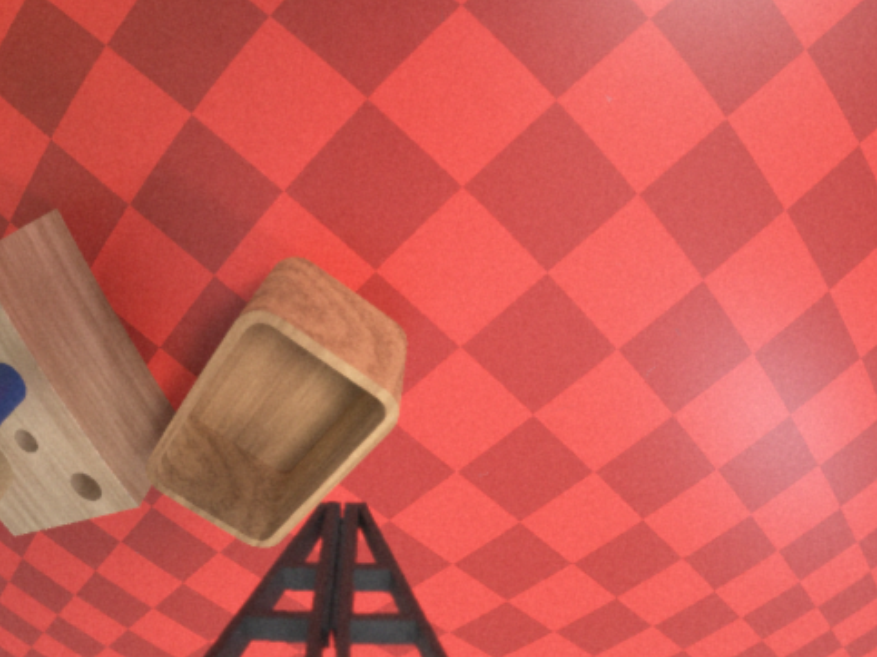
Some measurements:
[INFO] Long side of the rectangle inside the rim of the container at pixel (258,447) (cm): 8
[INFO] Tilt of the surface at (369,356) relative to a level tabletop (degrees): 90
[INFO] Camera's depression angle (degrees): 64
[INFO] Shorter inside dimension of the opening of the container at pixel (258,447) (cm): 5
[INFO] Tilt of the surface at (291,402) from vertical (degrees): 90
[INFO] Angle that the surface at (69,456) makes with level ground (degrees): 0
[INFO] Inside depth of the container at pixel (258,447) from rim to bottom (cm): 4
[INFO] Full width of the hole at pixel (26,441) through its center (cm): 1
